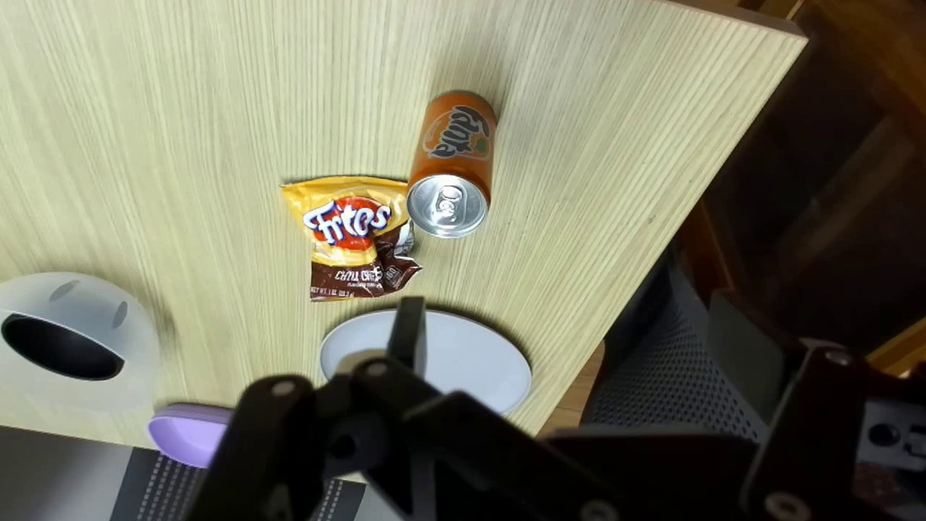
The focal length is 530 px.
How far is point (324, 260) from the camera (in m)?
0.512
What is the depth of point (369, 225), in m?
0.469
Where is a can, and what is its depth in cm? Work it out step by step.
Position in the image: (448, 201)
Edge pixels: (413, 160), (491, 167)
Size in pixels = √((491 − 413)² + (167 − 160)²) = 78 px
Actual size ≈ 5.2 cm
Depth = focal length × actual size ÷ size in pixels = 530 × 5.2 ÷ 78 = 35.3 cm
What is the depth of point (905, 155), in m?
0.615
